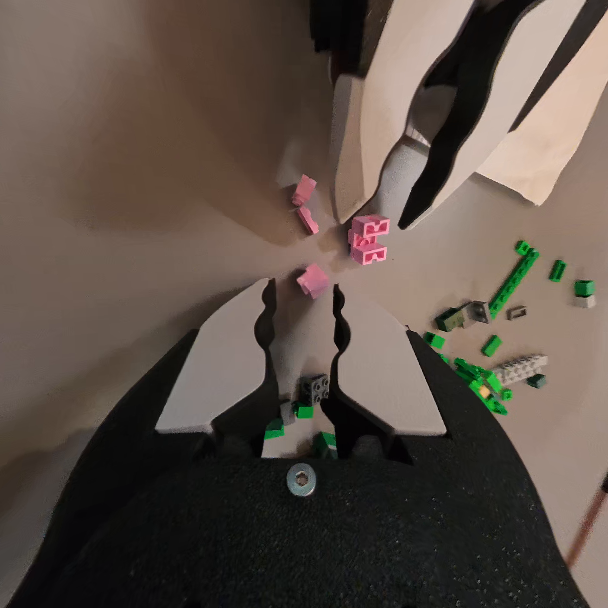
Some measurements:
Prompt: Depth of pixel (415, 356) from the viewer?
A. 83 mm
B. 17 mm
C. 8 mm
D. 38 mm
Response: A.

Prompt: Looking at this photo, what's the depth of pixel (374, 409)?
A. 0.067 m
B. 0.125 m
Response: A.

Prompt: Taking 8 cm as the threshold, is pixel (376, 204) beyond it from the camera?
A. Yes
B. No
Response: A.

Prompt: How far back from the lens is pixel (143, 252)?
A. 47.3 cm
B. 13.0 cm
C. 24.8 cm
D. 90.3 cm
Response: B.

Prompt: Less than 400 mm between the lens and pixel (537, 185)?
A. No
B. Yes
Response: B.

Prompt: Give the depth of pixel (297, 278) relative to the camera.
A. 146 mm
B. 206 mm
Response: A.

